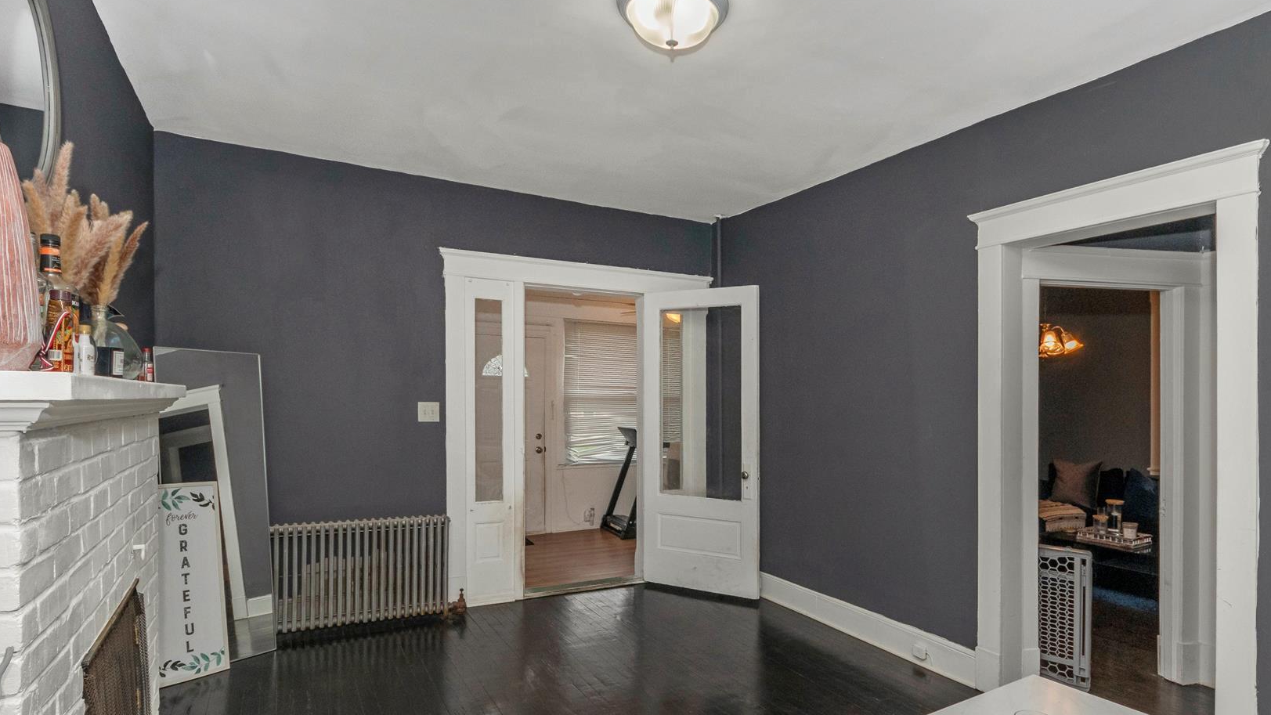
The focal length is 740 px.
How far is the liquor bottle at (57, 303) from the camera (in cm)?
152.5
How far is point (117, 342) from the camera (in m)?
2.031
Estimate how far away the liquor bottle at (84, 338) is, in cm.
168.1
